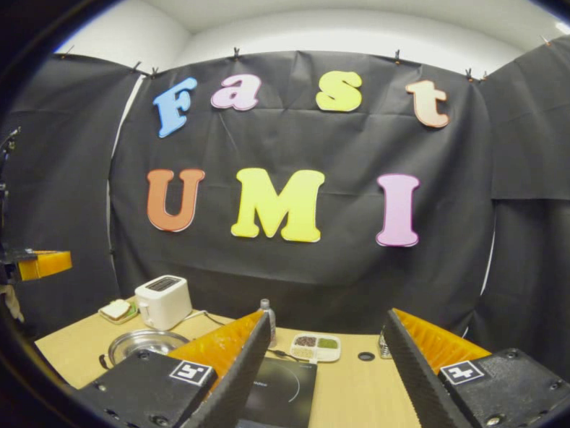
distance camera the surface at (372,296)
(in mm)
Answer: Approx. 806 mm.
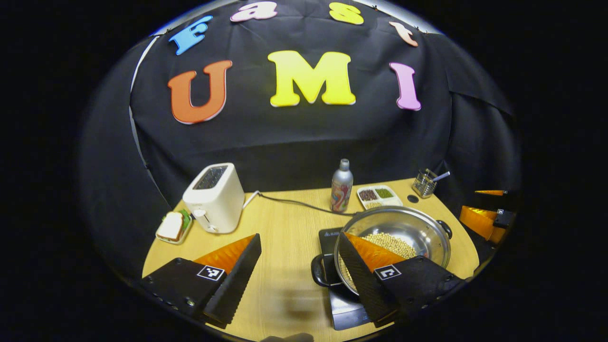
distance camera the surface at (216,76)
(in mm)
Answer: Approx. 398 mm.
